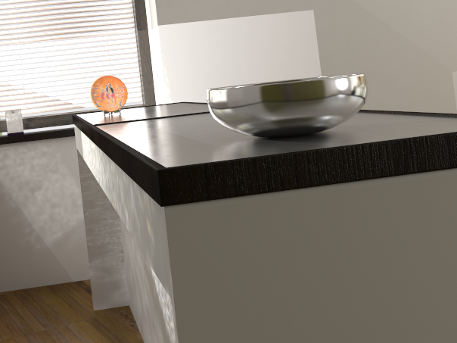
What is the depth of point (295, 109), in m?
1.282
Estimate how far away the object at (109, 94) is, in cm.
323.3
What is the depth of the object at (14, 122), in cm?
446.8
